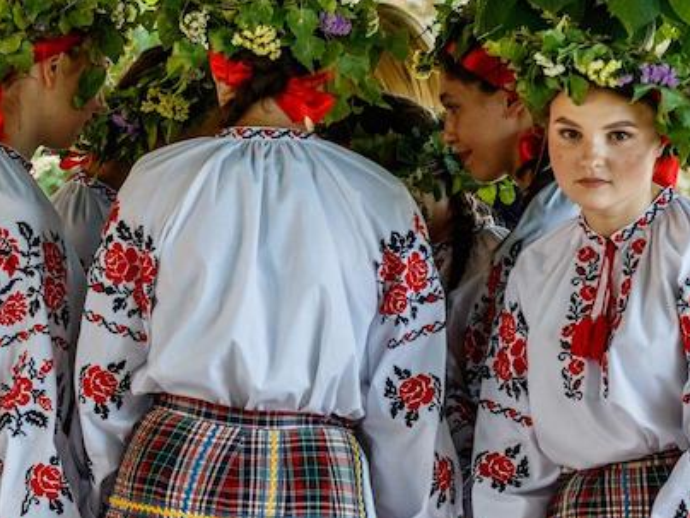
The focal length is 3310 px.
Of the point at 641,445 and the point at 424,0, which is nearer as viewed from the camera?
the point at 641,445

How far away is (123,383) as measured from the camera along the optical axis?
5386mm

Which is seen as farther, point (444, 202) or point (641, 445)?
point (444, 202)

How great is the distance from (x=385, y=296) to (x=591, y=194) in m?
0.47

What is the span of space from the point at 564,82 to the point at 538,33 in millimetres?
116

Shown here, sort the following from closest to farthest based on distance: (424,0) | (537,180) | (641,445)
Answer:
1. (641,445)
2. (537,180)
3. (424,0)

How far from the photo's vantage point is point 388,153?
240 inches

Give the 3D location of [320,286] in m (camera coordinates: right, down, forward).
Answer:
(-0.04, 0.04, 5.19)

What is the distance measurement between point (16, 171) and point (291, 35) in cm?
70

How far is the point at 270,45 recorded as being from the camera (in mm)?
5281

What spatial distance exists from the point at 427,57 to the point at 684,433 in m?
1.31

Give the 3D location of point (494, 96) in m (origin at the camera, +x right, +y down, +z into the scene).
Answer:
(0.27, -0.29, 5.93)

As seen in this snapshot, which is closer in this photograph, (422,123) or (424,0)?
(422,123)

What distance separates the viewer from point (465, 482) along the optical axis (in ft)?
19.0

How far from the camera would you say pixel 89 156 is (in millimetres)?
6537

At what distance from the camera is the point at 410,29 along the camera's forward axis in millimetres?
6459

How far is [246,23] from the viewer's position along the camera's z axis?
5.25 metres

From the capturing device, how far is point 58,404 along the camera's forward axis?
5.66 meters

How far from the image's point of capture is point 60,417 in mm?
5658

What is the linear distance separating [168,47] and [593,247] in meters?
0.88

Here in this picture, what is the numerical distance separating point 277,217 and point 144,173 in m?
0.27

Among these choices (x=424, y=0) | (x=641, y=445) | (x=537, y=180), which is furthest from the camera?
(x=424, y=0)

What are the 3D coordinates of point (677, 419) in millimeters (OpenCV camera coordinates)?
(496, 240, 4944)
